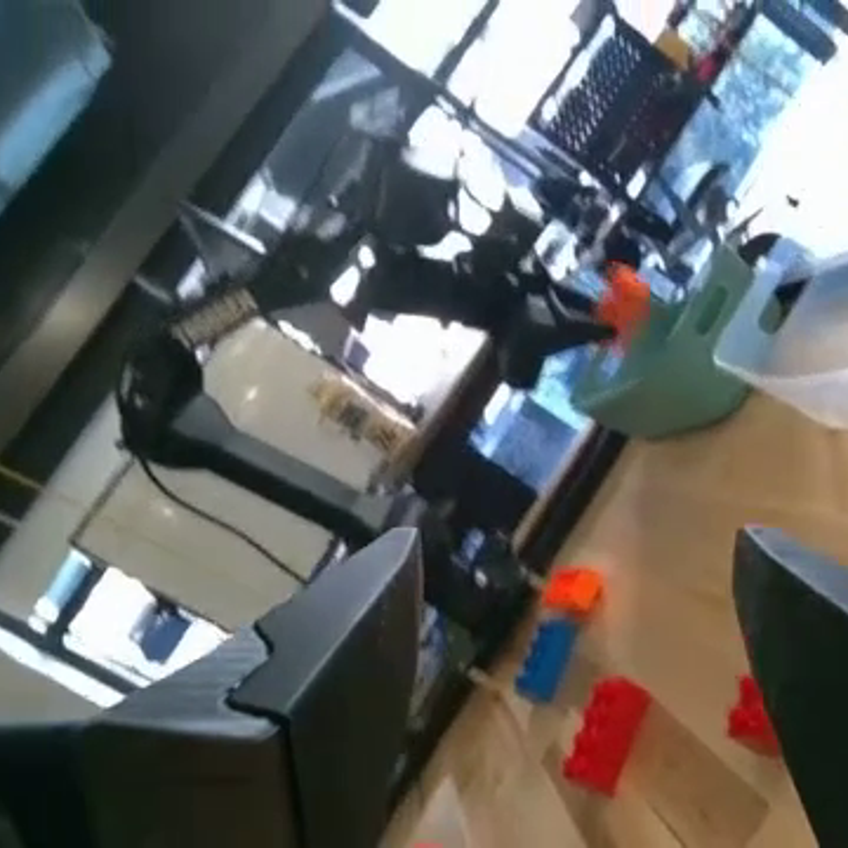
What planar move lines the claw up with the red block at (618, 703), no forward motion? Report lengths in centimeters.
Right by 5.1 cm, then down by 25.6 cm.
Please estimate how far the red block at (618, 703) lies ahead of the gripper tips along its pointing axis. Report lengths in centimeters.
Approx. 27.0 cm.
